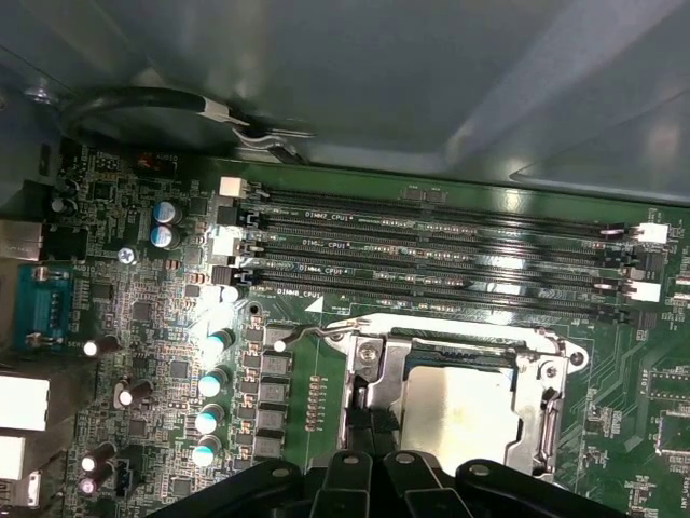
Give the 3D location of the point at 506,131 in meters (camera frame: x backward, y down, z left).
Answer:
(-0.110, -0.035, -0.042)

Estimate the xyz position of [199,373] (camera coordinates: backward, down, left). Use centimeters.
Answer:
(-16.7, 4.3, 5.7)

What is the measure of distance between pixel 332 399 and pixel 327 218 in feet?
0.232

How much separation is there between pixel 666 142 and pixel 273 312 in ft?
0.438

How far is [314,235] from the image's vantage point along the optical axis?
164mm

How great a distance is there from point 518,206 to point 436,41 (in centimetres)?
10.4

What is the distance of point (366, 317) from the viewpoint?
0.544ft

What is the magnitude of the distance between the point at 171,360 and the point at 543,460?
150mm

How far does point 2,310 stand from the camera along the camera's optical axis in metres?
0.146

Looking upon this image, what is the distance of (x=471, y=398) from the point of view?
6.30 inches

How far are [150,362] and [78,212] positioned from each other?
6.5cm

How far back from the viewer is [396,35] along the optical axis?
0.250 feet

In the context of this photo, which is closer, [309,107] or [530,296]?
[309,107]

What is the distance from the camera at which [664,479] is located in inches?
6.73

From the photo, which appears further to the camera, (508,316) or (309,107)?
(508,316)

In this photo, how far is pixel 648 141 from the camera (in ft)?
0.346

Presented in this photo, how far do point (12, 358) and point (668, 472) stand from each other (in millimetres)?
253

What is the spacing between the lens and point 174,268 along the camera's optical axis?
0.540 ft

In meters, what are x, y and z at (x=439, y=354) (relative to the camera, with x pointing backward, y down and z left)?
(-0.163, 0.034, -0.036)

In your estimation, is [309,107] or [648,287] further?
[648,287]

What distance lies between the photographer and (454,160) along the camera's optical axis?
5.77 inches
